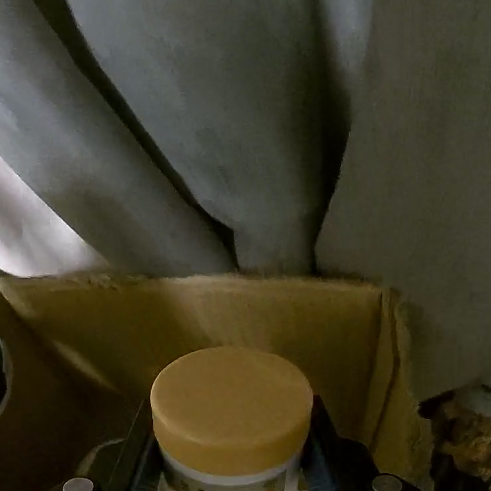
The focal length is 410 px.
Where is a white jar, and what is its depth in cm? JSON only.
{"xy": [231, 410], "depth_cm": 9.0}
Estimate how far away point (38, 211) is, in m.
0.285
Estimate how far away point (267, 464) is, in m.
0.086
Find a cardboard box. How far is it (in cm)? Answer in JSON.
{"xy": [88, 344], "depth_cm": 26.0}
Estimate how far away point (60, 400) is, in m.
0.293
